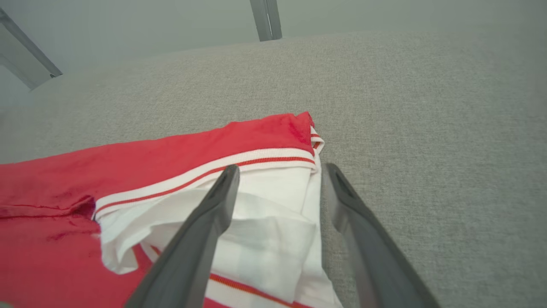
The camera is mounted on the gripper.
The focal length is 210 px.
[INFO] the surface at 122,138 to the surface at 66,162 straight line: 0.056 metres
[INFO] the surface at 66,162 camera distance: 0.200 metres
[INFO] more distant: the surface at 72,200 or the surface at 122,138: the surface at 122,138
